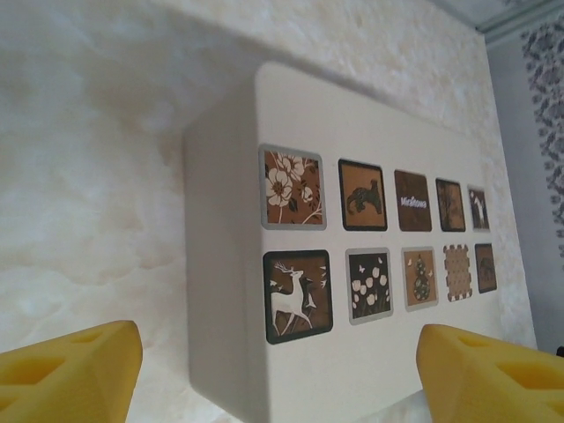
[request] I'm trying to tell which is farther from the camera, the point at (124,229) or the point at (535,337).
[reply] the point at (535,337)
[request] I want to know how far the point at (213,125) is from the camera.
[reply] 0.189 metres
[request] How far is the point at (330,231) to the point at (296,152)?
[reply] 0.043 metres
[request] farther from camera: the point at (309,31) or the point at (330,231)?
[reply] the point at (309,31)
[request] Which is nearest the camera out of the point at (456,42) and the point at (296,152)?
[reply] the point at (296,152)
[request] how far is it the point at (535,337) to the point at (309,31)
[reply] 0.597 metres
